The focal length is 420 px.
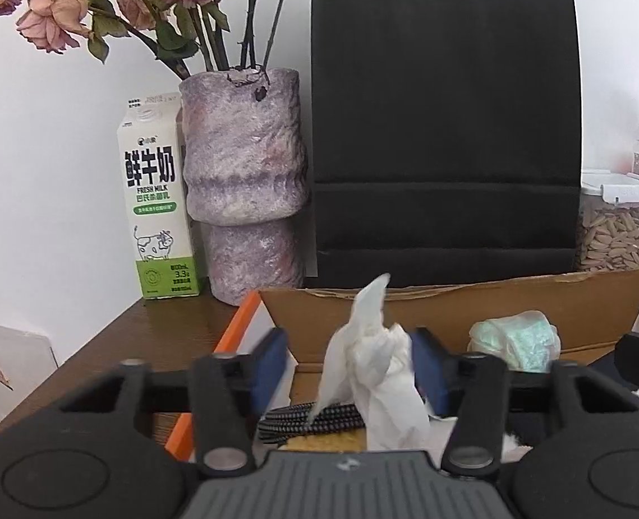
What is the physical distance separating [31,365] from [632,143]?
113.6 centimetres

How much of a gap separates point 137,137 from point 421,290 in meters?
0.337

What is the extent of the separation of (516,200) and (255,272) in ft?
0.876

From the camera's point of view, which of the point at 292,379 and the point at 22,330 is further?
the point at 22,330

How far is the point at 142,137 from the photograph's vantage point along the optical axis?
41.6 centimetres

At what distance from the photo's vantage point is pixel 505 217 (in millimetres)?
363

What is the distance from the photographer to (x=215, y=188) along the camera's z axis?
1.282ft

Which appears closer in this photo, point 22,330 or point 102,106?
point 102,106

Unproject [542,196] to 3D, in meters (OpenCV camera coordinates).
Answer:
(0.206, -0.057, 0.346)

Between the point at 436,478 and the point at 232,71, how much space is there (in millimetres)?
374

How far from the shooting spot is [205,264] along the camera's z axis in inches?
19.64

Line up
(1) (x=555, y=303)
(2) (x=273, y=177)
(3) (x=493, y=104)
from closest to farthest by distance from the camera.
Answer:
(1) (x=555, y=303) → (3) (x=493, y=104) → (2) (x=273, y=177)

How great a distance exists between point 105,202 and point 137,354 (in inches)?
12.15

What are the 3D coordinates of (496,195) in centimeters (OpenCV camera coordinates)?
(16.2, -5.8, 35.9)

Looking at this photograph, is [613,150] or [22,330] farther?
[22,330]

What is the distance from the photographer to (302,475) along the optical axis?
0.188ft

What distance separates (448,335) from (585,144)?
326 millimetres

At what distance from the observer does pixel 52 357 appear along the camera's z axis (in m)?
0.705

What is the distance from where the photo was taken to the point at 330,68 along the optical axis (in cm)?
35.5

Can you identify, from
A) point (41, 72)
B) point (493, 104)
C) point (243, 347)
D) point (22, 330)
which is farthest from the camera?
point (22, 330)

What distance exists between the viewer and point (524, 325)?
0.795ft

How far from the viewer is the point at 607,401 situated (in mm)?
72

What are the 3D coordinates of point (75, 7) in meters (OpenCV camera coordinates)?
(-0.223, -0.218, 0.276)
